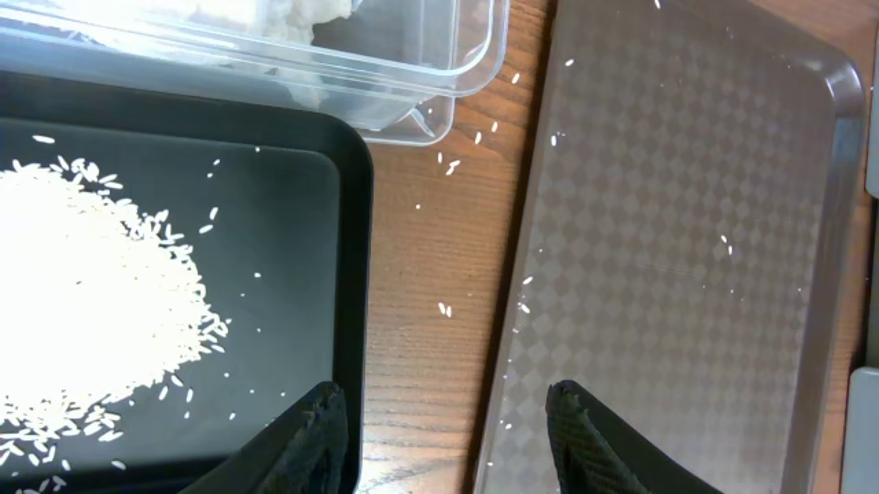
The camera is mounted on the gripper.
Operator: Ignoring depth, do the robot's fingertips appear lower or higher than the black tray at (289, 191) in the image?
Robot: lower
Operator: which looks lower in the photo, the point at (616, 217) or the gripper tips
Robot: the gripper tips
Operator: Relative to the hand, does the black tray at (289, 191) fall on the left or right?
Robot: left
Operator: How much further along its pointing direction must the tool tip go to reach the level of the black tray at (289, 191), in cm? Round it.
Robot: 14
